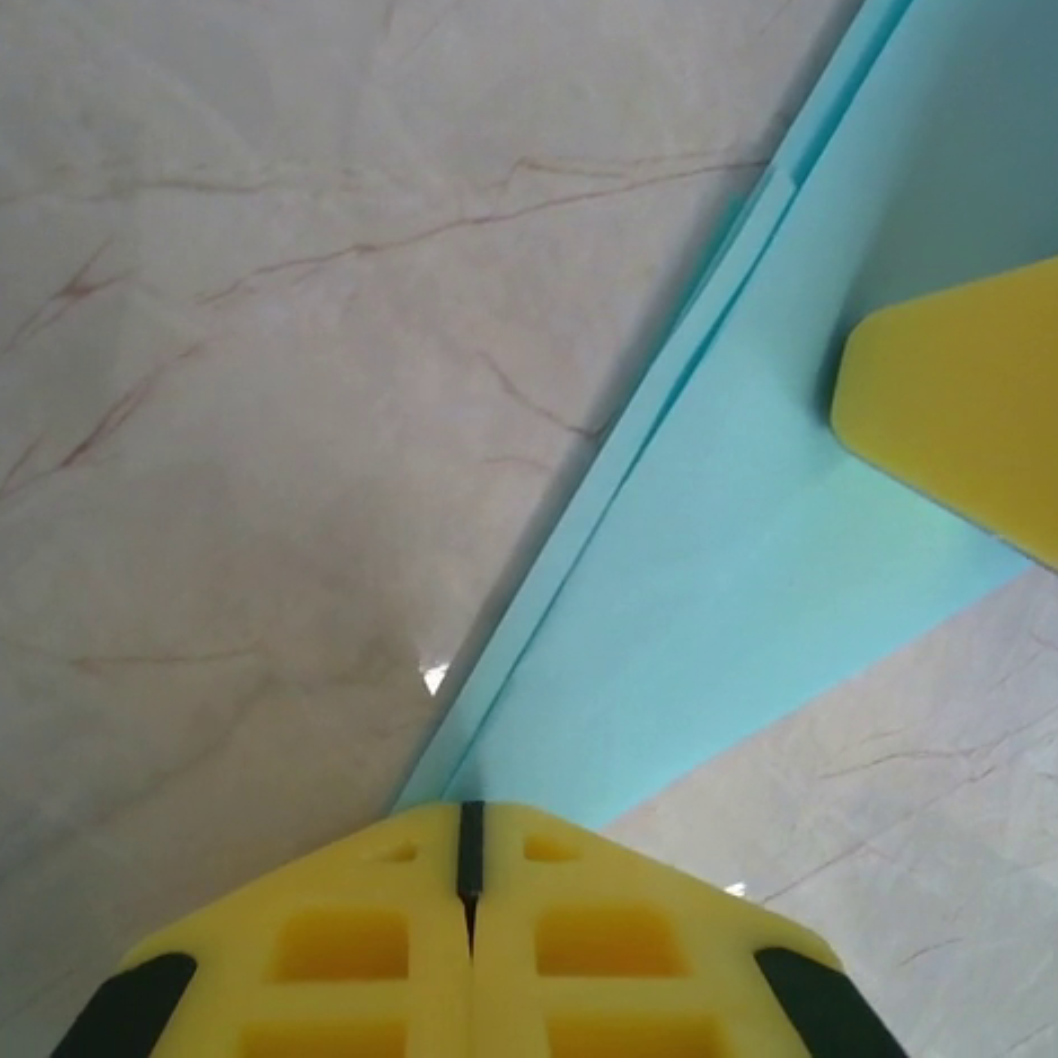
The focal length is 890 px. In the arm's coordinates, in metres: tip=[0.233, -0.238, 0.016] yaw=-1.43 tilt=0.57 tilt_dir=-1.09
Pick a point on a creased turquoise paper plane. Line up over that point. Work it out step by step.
Creased turquoise paper plane: pixel (995, 120)
Where the gripper would land: (458, 841)
Gap right in the image ≈ 0.075 m
Gap up in the image ≈ 0.077 m
Image right, in the arm's axes = (cos(yaw), sin(yaw)) = (cos(-1.43), sin(-1.43)) = (0.140, -0.990)
Image up, in the arm's axes = (-sin(yaw), cos(yaw)) = (0.990, 0.140)
Move = gap right × image right + gap up × image up = 0.075 × (0.140, -0.990) + 0.077 × (0.990, 0.140) = (0.087, -0.063) m
Target = tip + move = (0.233, -0.238) + (0.087, -0.063) = (0.320, -0.301) m
Length of the move = √(0.087² + (-0.063)²) = 0.107 m
Lined up already (within 0.02 m)? 0.107 ≥ 0.02, so no
